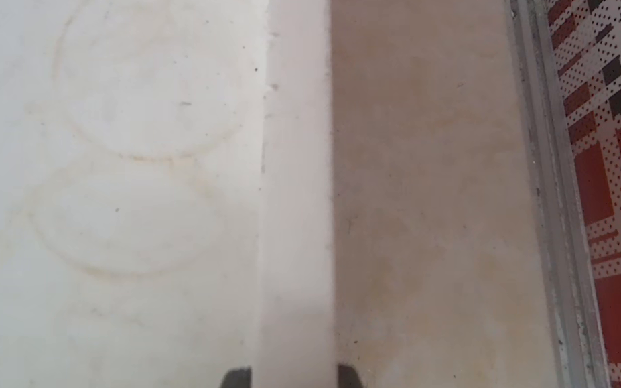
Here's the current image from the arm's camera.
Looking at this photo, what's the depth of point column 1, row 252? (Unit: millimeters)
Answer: In camera coordinates, point column 1, row 252 has a depth of 115 mm.
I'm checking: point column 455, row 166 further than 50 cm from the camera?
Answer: No.
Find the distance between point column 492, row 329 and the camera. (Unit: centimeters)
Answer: The depth of point column 492, row 329 is 39 cm.
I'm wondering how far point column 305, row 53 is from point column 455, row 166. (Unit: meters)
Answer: Point column 455, row 166 and point column 305, row 53 sit about 0.35 m from each other.
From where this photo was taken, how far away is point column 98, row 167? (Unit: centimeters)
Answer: From the lens, point column 98, row 167 is about 12 cm away.
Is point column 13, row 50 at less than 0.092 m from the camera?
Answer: No.
